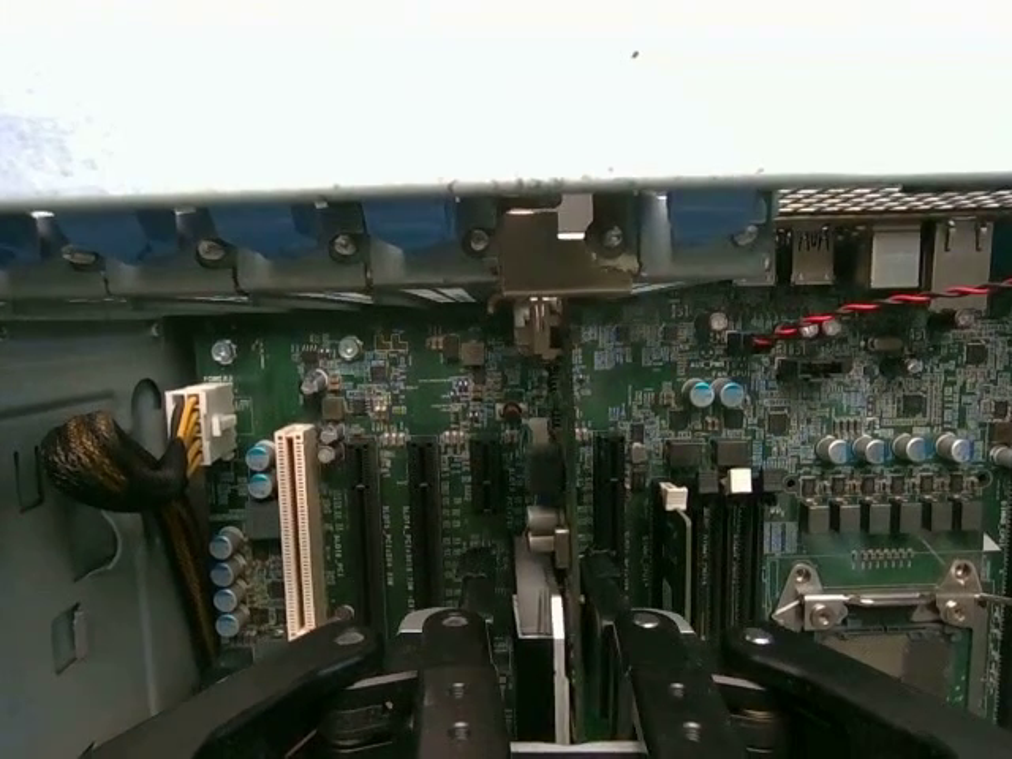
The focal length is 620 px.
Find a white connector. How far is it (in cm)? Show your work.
Position in the image: (215, 402)
Edge pixels: (195, 384), (211, 463)
Apparent size = √((211 - 195)² + (463 - 384)²) = 81 px
Physical size ≈ 2.4 cm
Distance = focal length · physical size / apparent size = 620 · 2.4 / 81 = 18.4 cm
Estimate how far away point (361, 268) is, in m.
0.096
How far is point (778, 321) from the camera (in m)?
0.203
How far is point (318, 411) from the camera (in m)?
0.207
